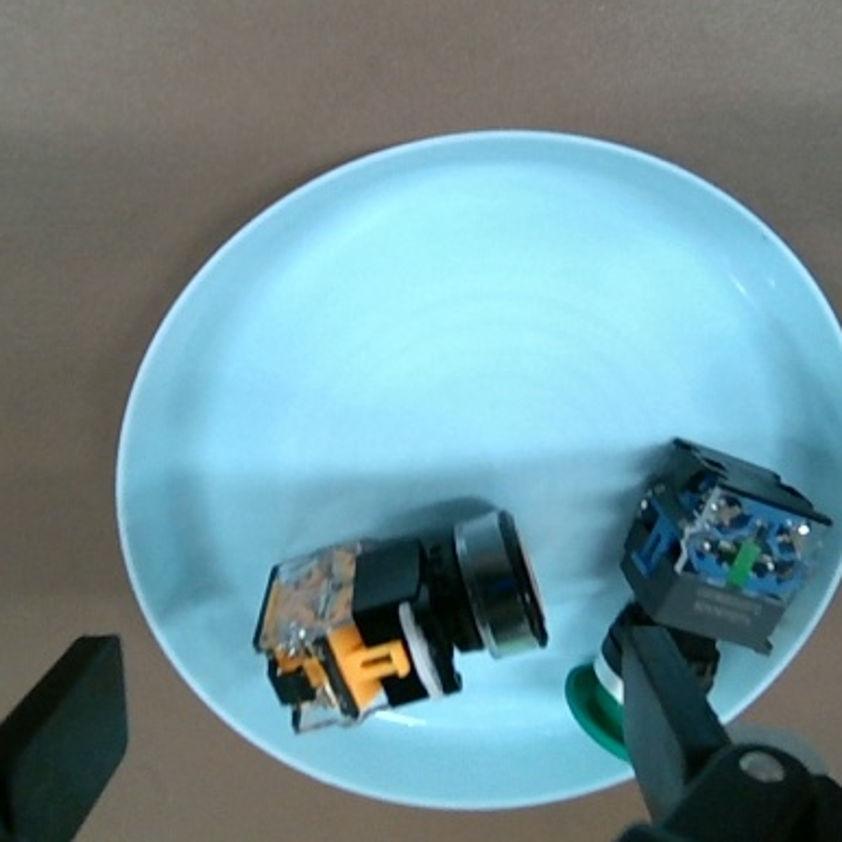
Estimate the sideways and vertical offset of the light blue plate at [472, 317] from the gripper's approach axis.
right 2.0cm / up 6.0cm
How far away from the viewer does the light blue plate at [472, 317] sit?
~21.3cm
